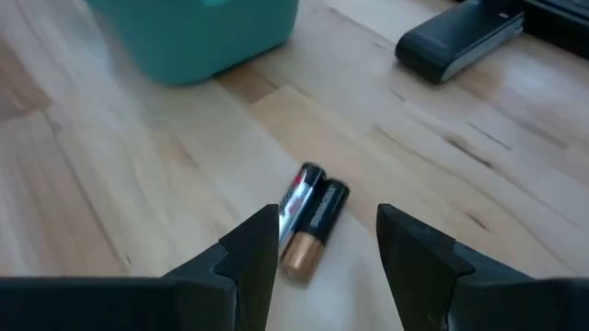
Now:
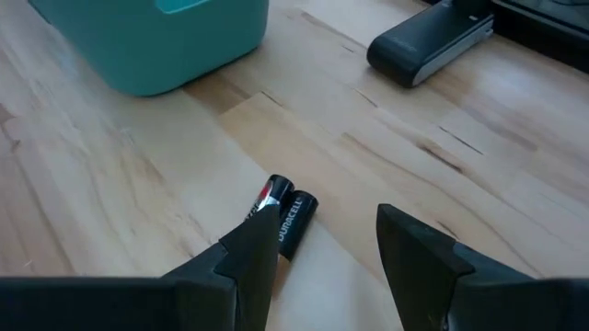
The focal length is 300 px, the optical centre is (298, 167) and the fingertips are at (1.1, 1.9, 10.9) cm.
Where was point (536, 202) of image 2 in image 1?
[565, 198]
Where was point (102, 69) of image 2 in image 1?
[139, 57]
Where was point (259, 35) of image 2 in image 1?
[288, 29]
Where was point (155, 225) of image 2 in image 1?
[189, 208]
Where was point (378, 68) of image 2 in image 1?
[407, 64]
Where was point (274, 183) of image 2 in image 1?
[307, 170]
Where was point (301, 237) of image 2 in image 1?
[333, 223]
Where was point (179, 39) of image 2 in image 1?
[215, 30]
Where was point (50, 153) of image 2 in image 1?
[89, 137]
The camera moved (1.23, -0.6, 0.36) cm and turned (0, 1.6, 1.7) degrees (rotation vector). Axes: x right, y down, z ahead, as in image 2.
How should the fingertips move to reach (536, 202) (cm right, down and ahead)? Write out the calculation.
Match in image 1: (565, 198)
Lens distortion: small, but the shift is too small to rely on once the turn is undone
Depth by eye ≈ 16.0 cm
Right of the camera = (x − centre x) × depth / focal length = (536 − 298) × 16.0 / 300 = 12.7 cm
Down from the camera = (y − centre y) × depth / focal length = (202 − 167) × 16.0 / 300 = 1.9 cm
Offset = (right, down, depth) − fingertips = (12.7, 1.9, 16.0) − (1.1, 1.9, 10.9) = (11.6, 0.0, 5.1) cm
Between the fingers? no
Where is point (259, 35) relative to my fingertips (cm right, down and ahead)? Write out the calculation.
Match in image 1: (288, 29)
Lens distortion: small, but the shift is too small to rely on once the turn is undone
Depth by eye ≈ 21.5 cm
Right of the camera = (x − centre x) × depth / focal length = (259 − 298) × 21.5 / 300 = -2.8 cm
Down from the camera = (y − centre y) × depth / focal length = (35 − 167) × 21.5 / 300 = -9.5 cm
Offset = (right, down, depth) − fingertips = (-2.8, -9.5, 21.5) − (1.1, 1.9, 10.9) = (-3.9, -11.4, 10.6) cm
Between the fingers? no
